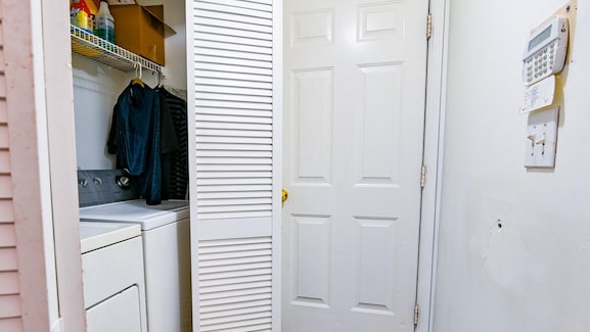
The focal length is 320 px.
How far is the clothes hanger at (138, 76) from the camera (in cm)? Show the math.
Endpoints: (140, 63), (134, 83)
Actual span: about 11.7 cm
Apparent span = sqrt((140 - 134)^2 + (83 - 63)^2) = 21 px
Distance = focal length * actual span / apparent span = 320 * 11.7 / 21 = 178.3 cm
